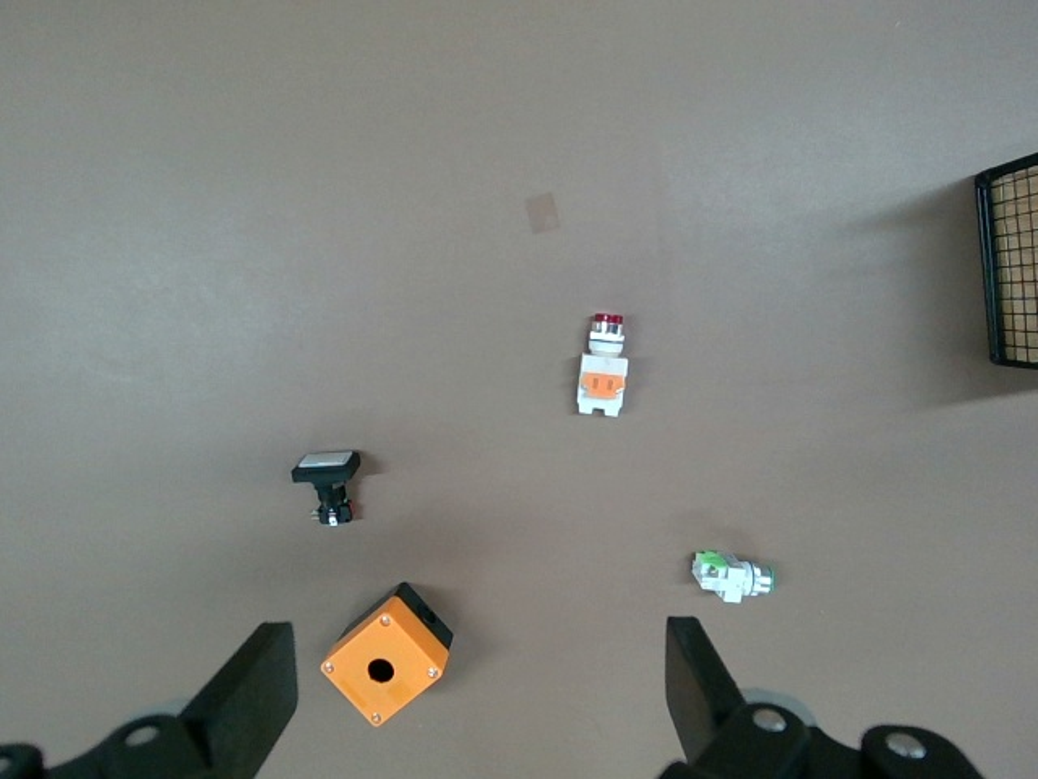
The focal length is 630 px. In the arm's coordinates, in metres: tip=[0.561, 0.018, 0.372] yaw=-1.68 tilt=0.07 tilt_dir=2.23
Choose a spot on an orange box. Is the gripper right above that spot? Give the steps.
Orange box: at (386, 658)
Where the gripper would land: (535, 407)
Error right in the picture ≈ -0.122 m
Error up in the picture ≈ -0.191 m
Picture right, in the arm's axes = (cos(yaw), sin(yaw)) = (cos(-1.68), sin(-1.68)) = (-0.109, -0.994)
Picture up, in the arm's axes = (-sin(yaw), cos(yaw)) = (0.994, -0.109)
Move = error right × picture right + error up × picture up = -0.122 × (-0.109, -0.994) + (-0.191) × (0.994, -0.109) = (-0.177, 0.142) m
Target = tip + move = (0.561, 0.018) + (-0.177, 0.142) = (0.384, 0.160) m
Length of the move = √((-0.177)² + 0.142²) = 0.227 m
Lined up (within 0.02 m)? 0.227 ≥ 0.02, so no
